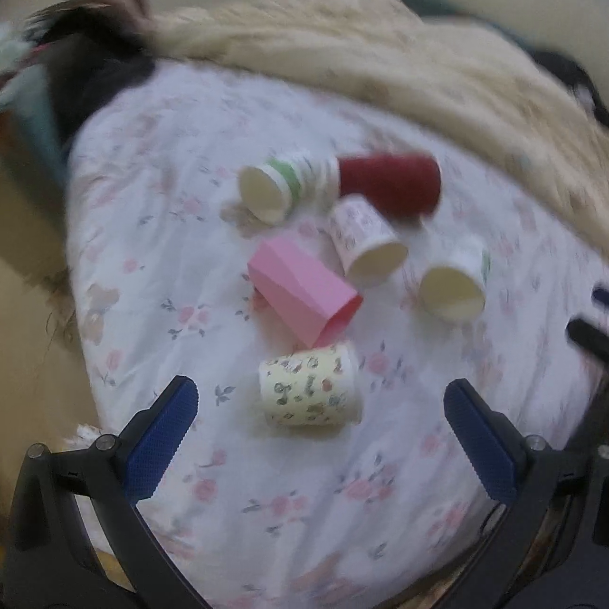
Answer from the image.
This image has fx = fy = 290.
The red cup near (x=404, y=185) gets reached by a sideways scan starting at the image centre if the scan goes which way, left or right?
right
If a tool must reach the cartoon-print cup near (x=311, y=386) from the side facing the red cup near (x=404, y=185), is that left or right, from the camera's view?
right
